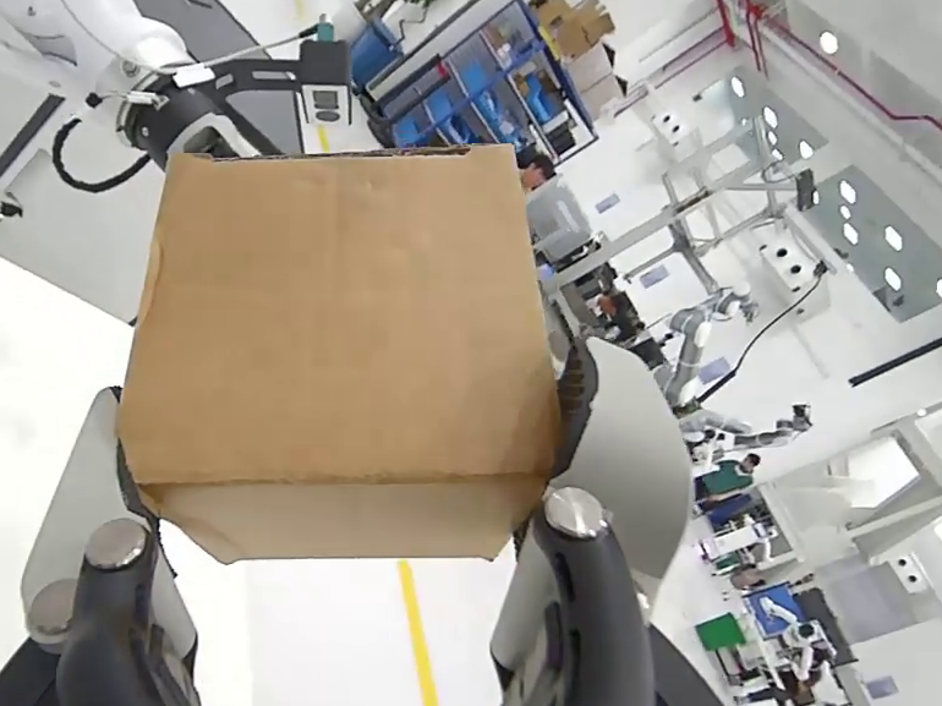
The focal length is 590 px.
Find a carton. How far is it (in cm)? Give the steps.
Location: (341, 337)
Edge pixels: (129, 364), (551, 350)
Size in the image = sqrt((551 - 129)^2 + (364 - 350)^2) = 422 px
True size ≈ 7.6 cm
Distance = focal length * true size / size in the image = 590 * 7.6 / 422 = 10.6 cm
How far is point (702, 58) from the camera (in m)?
6.053
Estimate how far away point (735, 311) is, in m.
3.651
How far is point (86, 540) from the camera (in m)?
0.090
